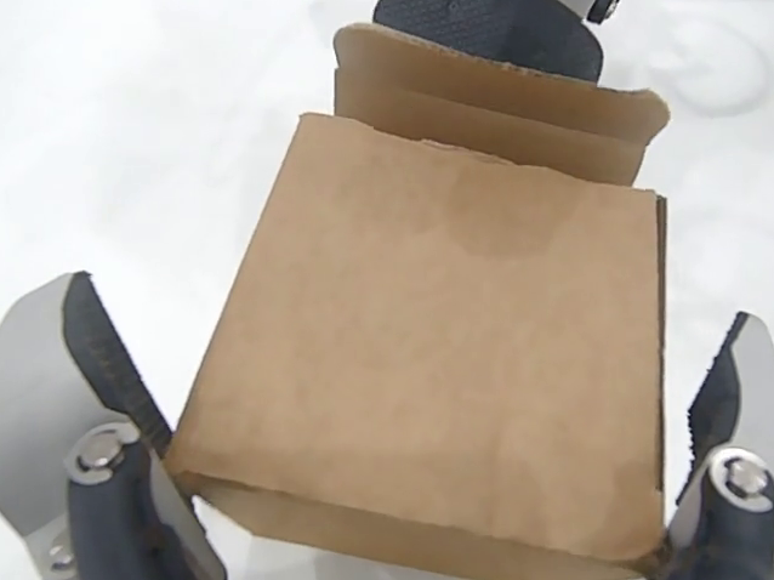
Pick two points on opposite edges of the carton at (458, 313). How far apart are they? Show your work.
Actual size: about 8.0 cm
Opposite edges: (243, 262), (660, 362)
Apparent size = sqrt((660 - 243)^2 + (362 - 262)^2) = 429 px
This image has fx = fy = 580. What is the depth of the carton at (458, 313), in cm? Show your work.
Distance from the camera = focal length * actual size / apparent size = 580 * 8.0 / 429 = 10.8 cm
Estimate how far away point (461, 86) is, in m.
0.12
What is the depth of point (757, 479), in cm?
8.5
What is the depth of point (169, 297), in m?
0.19
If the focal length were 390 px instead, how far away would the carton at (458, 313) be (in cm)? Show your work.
Distance from the camera = focal length * actual size / apparent size = 390 * 8.0 / 429 = 7.3 cm
